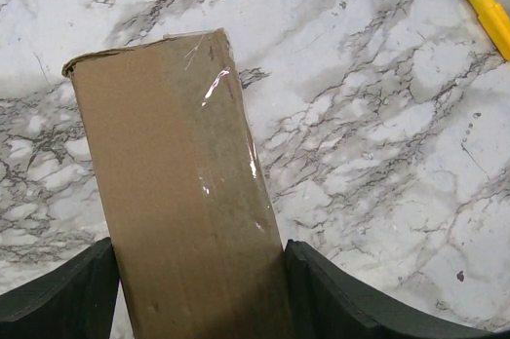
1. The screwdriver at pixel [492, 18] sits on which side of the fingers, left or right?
Right.
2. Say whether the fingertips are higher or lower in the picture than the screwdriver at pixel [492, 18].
Lower.
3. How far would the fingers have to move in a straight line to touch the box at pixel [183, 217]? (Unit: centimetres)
1.9 cm.
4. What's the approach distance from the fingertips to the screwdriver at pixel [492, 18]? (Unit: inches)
11.3 in.
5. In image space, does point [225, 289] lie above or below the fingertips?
Below.
